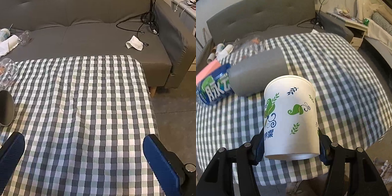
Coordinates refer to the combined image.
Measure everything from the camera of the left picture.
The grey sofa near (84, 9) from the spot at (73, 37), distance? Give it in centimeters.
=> It comes to 25.2 centimeters.
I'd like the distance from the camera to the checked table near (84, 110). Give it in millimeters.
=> Roughly 292 millimeters.
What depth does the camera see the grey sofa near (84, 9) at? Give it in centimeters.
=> 92.7 centimeters or so.
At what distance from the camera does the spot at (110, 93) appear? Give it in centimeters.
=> The camera is 31.6 centimeters from the spot at (110, 93).
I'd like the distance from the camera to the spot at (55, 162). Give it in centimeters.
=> Estimated at 22.9 centimeters.
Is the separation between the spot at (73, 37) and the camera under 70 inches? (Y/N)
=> Y.
